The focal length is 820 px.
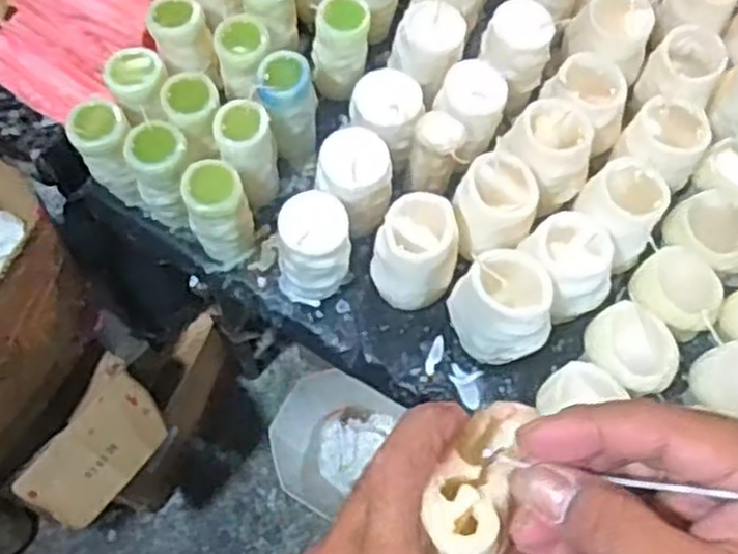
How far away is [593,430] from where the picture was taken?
260 mm

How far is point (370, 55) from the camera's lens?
81.6 centimetres

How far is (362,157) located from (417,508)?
0.442 metres

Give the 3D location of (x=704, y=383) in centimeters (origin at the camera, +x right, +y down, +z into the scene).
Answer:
(27.8, 8.8, 67.4)

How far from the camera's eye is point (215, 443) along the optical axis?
1398 millimetres

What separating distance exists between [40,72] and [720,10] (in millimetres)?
654

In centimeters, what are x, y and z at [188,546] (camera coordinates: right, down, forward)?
(-30.0, 44.6, 135.7)

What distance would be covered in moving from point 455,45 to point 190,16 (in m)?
0.243

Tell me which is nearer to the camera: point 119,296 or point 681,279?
point 681,279

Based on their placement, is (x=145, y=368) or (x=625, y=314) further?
(x=145, y=368)

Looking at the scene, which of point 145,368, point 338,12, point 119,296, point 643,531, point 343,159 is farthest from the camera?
point 145,368

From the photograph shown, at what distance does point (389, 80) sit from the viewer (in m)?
0.699

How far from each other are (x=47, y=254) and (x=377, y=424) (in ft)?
2.188

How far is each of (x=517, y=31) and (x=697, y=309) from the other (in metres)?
0.294

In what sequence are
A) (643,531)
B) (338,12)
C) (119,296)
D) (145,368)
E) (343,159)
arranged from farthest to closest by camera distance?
1. (145,368)
2. (119,296)
3. (338,12)
4. (343,159)
5. (643,531)

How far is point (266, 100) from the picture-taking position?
2.352 ft

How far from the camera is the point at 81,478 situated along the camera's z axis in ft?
3.067

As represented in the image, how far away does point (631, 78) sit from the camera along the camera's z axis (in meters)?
0.802

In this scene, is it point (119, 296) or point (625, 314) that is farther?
point (119, 296)

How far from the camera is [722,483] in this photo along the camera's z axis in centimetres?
24.9

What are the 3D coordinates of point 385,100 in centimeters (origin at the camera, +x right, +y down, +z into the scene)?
(1.4, -15.1, 69.9)

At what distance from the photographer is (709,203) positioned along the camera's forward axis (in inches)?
28.56

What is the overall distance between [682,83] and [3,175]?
736mm
